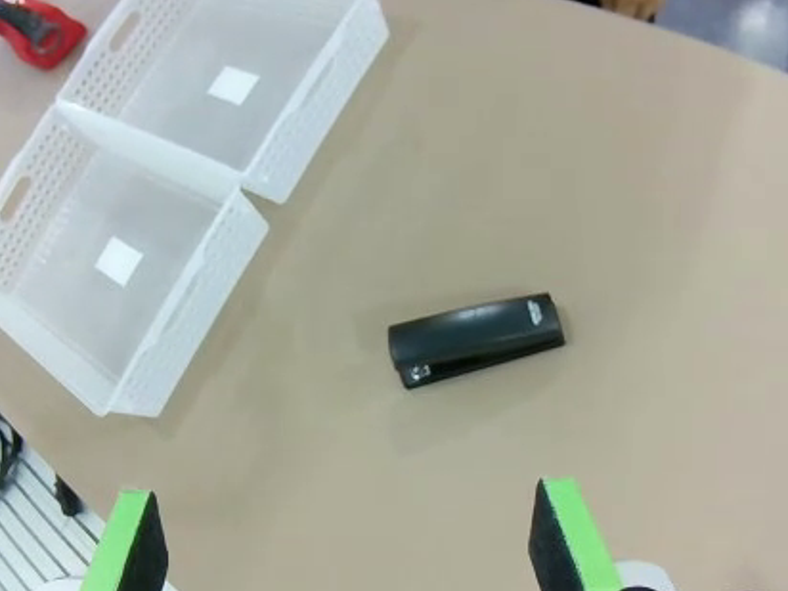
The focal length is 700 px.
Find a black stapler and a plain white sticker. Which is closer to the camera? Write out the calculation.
Black stapler: pixel (440, 347), depth ≈ 45.5 cm
Plain white sticker: pixel (232, 85), depth ≈ 66.7 cm
Compare the depths: 45.5 < 66.7
Closer to the camera: black stapler
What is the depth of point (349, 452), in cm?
50.2
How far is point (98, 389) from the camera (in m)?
0.561
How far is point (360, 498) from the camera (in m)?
0.487
